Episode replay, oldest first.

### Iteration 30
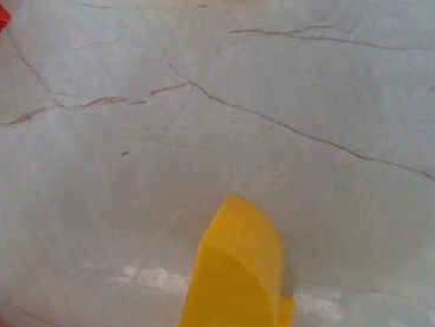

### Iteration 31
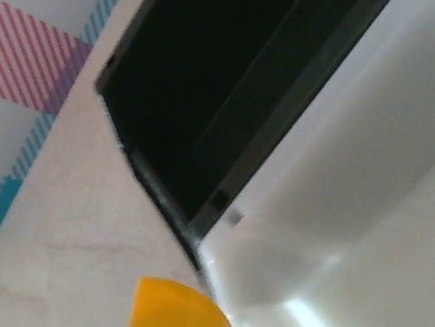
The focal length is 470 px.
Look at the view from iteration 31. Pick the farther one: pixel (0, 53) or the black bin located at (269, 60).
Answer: Probably pixel (0, 53).
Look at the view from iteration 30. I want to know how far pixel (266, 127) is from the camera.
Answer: About 11.2 cm.

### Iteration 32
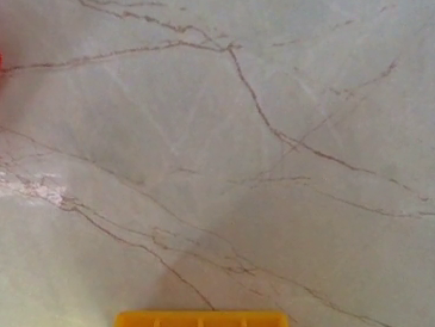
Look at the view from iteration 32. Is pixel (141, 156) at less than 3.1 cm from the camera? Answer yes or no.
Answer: No

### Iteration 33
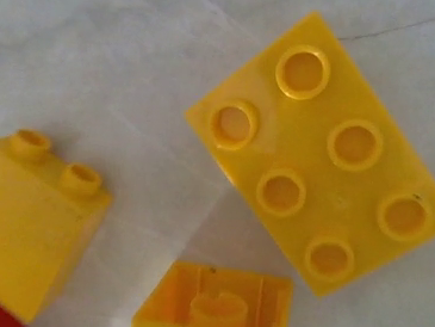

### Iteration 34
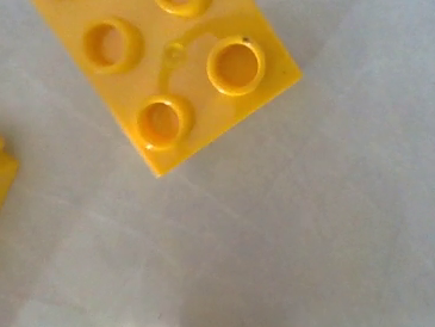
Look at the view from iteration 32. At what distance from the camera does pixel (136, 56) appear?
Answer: Depth: 7.1 cm.
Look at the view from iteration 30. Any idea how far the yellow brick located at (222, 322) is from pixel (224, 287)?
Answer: Around 0.8 cm, point to point.
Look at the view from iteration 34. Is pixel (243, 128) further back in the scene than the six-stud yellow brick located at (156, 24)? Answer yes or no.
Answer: Yes
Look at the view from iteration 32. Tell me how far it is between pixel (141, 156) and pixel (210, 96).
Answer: I'd say 1.5 cm.
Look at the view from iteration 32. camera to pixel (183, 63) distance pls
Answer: Looks like 7.1 cm.
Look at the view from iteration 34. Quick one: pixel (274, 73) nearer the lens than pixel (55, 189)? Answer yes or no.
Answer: Yes
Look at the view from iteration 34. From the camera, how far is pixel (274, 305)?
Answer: About 10.9 cm from the camera.
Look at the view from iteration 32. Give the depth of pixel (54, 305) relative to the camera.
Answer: That's 8.7 cm.
